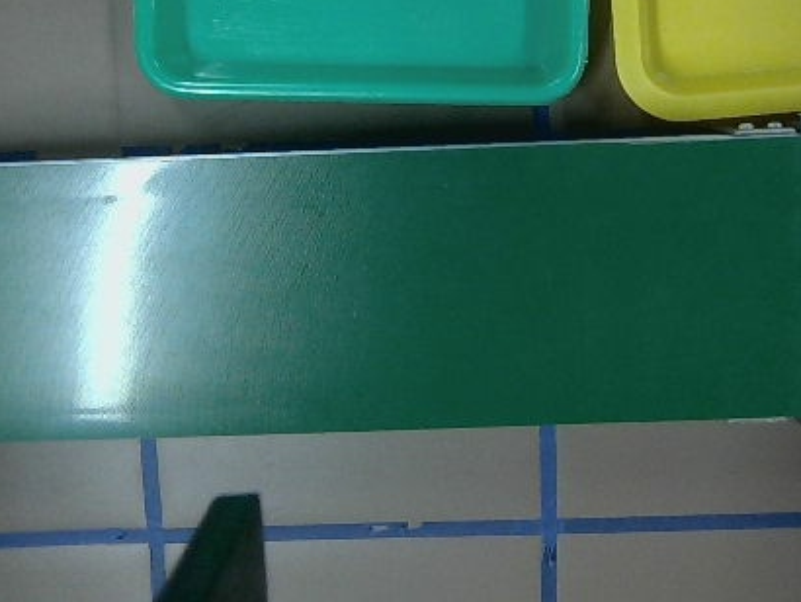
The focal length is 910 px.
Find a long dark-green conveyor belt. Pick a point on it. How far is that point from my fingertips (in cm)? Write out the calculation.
Where the fingertips would meet: at (533, 509), depth: about 16.0 cm
Long dark-green conveyor belt: at (700, 278), depth: about 47.2 cm
Ahead = object depth - fingertip depth = 47.2 - 16.0 = 31.2 cm
Right of the fingertips: about 10.9 cm
Down from the fingertips: about -0.7 cm
Straight-line distance = sqrt(ahead^2 + right^2 + down^2) = sqrt(31.2^2 + 10.9^2 + (-0.7)^2) = 33.1 cm
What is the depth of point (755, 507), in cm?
55.7
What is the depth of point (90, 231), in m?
0.476
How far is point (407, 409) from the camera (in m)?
0.481
